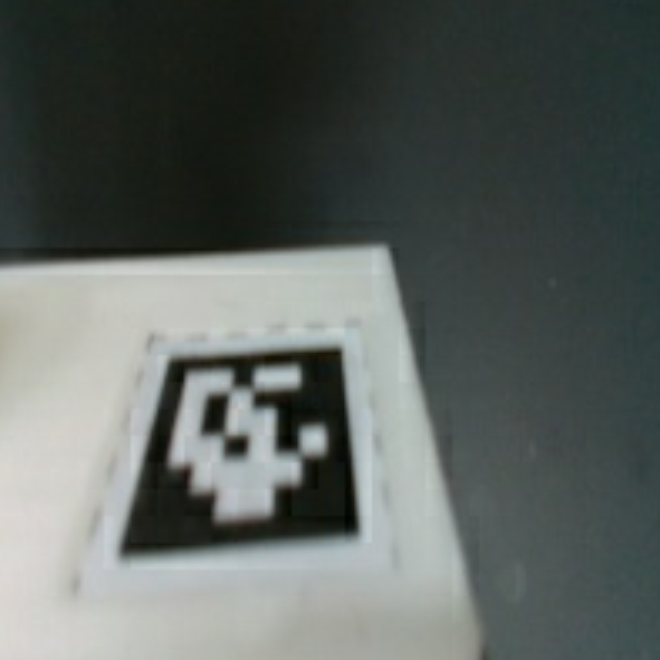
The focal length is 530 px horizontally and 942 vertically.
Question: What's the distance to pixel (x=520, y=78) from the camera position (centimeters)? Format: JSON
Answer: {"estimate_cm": 12.7}

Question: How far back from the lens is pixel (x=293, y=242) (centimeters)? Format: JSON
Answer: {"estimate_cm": 13.3}

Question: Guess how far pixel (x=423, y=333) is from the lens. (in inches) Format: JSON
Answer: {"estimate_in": 5.5}

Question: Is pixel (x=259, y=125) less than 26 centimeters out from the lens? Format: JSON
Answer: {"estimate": true}

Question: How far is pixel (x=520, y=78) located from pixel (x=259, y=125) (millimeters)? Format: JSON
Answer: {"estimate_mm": 63}

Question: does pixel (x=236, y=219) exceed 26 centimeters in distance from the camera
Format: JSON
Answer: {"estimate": false}

